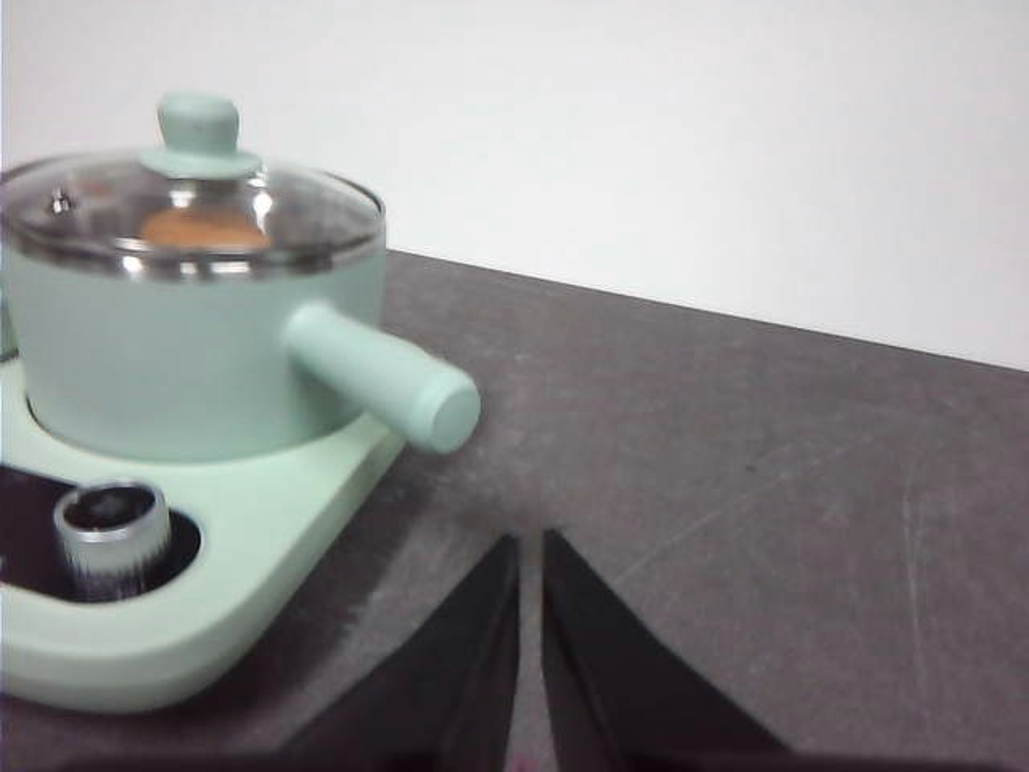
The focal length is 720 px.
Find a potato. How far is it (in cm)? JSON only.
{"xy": [203, 230], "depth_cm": 27.2}
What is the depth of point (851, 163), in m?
0.637
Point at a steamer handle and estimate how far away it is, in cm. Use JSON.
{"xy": [385, 377], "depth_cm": 25.7}
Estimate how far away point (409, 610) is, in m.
0.317
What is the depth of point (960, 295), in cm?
66.8
